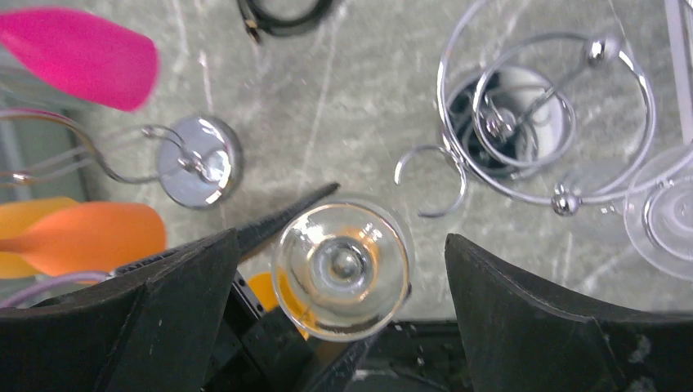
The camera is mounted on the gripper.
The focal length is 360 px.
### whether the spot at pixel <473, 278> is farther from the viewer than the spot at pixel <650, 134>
no

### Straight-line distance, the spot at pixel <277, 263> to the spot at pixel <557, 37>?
about 43.2 cm

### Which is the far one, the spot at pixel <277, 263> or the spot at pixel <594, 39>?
the spot at pixel <594, 39>

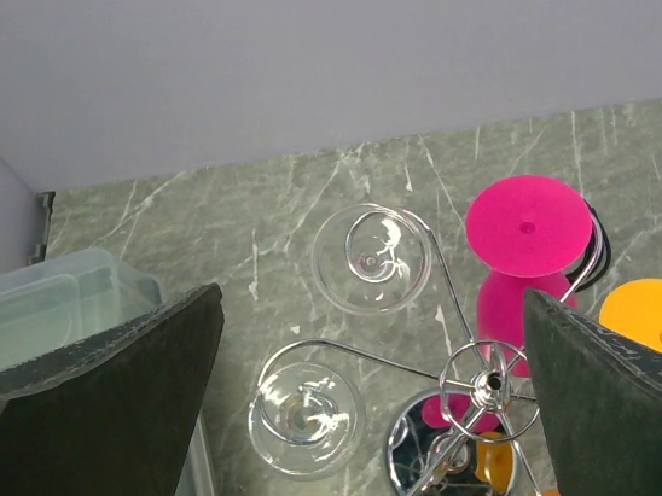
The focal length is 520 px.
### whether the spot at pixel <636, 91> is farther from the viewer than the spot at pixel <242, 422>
yes

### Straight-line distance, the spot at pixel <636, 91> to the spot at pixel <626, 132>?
about 6.9 cm

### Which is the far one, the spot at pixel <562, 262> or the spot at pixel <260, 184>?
the spot at pixel <260, 184>

